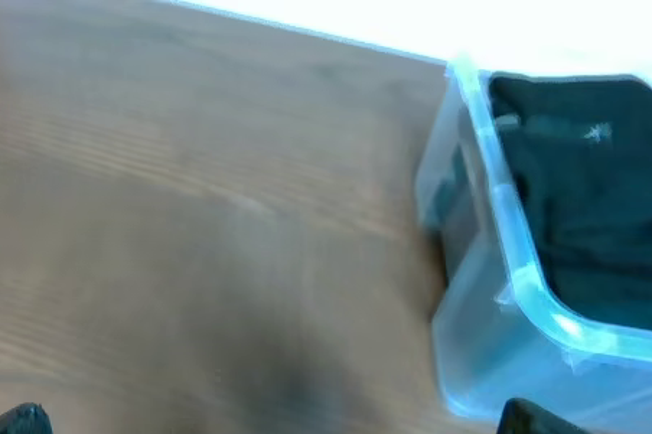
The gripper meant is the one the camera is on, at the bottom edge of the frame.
**Test item: indicate whether the black garment at pixel column 618, row 182 is located left or right of the gripper.**
right

**Still short of the black garment at pixel column 618, row 182 after the jaws advance 80 mm straight ahead? Return a boolean.**
True

